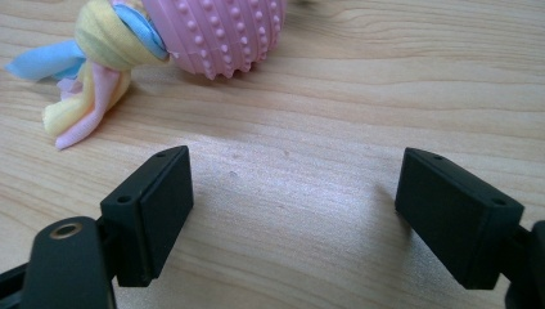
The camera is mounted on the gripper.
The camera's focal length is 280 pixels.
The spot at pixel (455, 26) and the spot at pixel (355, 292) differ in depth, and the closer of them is the spot at pixel (355, 292).
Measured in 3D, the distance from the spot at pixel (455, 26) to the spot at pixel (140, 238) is 17.7 centimetres.
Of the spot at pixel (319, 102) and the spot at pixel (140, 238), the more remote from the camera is the spot at pixel (319, 102).
